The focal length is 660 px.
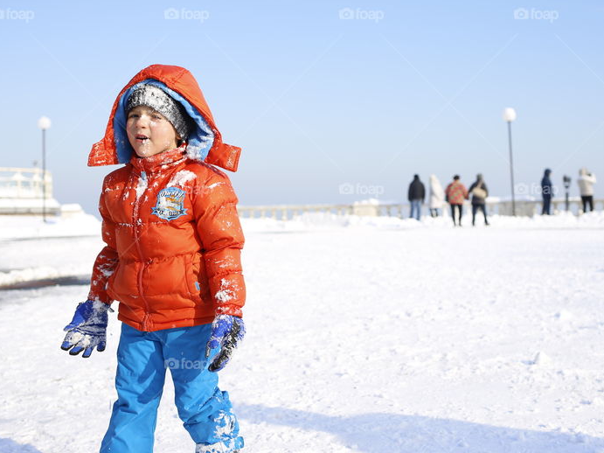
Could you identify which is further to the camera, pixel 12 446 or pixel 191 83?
pixel 12 446

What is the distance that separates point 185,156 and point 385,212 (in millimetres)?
31631

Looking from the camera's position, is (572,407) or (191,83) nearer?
(191,83)

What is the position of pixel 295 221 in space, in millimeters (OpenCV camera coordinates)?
(-300, -219, 29039)

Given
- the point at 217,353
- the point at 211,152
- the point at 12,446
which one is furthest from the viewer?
the point at 12,446

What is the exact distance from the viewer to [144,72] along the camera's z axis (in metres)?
2.51

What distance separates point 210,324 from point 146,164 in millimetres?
633

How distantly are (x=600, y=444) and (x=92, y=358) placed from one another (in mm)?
3405

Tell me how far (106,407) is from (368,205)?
98.3 ft

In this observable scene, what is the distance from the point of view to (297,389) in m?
3.75

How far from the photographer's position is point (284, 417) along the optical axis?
332 cm

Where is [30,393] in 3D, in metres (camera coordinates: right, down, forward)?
(-1.55, 0.95, 3.89)

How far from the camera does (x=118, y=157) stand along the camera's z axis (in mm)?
2622

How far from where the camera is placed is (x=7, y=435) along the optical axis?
10.5ft

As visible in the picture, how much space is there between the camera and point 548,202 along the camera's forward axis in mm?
25954

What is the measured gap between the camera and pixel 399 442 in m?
2.93

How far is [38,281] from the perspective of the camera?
29.9 feet

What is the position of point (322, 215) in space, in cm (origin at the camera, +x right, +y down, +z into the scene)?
(90, -49, 2914)

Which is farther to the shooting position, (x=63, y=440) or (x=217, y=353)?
(x=63, y=440)

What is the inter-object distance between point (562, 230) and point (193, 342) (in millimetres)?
18090

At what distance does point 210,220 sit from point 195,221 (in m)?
0.09

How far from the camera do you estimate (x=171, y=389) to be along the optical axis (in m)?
3.93

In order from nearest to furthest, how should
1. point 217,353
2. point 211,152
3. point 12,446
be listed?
point 217,353
point 211,152
point 12,446
